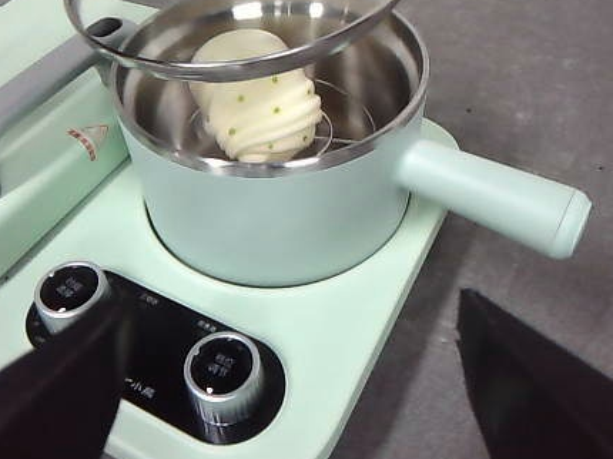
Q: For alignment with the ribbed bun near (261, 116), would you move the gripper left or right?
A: left
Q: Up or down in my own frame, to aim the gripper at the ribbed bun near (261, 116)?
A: down
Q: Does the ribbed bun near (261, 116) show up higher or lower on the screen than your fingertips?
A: higher
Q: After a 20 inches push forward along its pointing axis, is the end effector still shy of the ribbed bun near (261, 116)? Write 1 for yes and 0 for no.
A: 0
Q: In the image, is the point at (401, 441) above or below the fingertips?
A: below
